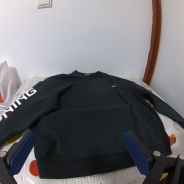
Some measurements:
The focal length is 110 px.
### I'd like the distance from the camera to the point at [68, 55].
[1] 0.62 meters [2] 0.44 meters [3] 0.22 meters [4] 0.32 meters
1

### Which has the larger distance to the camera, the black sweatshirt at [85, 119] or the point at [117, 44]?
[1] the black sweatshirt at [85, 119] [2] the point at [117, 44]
2

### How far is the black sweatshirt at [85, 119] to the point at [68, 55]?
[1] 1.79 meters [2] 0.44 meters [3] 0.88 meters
2

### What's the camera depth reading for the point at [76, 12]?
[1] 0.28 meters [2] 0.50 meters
2

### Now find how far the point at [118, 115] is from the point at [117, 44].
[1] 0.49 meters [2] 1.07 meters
1

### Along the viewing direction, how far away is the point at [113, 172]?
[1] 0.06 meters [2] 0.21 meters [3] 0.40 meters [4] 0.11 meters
2

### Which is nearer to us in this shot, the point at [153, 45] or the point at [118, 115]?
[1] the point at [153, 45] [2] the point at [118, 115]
2

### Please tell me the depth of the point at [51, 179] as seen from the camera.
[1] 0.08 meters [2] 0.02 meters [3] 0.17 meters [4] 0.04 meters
3

